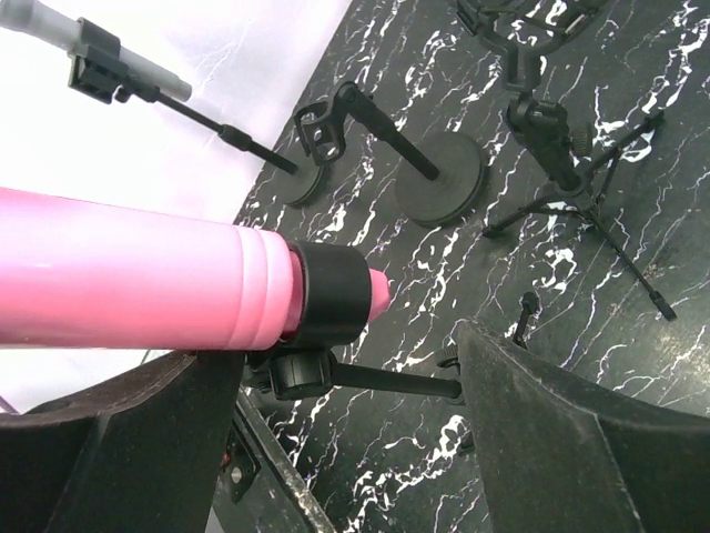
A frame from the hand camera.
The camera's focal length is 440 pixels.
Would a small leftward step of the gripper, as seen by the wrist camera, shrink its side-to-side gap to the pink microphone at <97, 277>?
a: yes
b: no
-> a: yes
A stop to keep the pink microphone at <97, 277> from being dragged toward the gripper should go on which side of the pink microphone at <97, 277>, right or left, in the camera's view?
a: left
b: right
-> b: right
